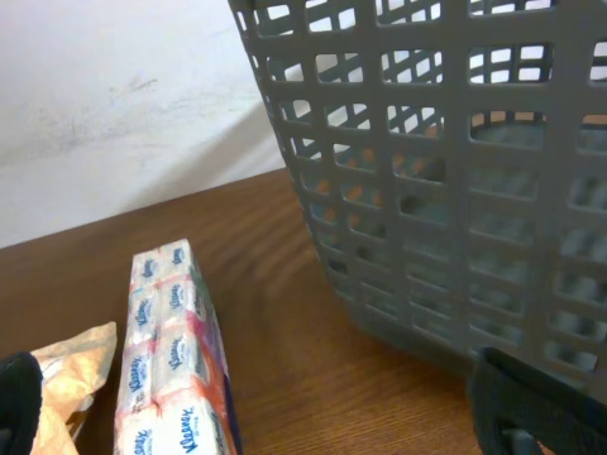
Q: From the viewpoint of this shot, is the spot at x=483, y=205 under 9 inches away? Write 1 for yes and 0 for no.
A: 1
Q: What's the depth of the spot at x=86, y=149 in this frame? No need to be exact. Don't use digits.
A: twenty-one inches
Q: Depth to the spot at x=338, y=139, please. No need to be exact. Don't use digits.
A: eight inches
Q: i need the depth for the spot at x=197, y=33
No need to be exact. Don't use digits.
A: twenty inches
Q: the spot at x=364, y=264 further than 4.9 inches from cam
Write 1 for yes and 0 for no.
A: 1
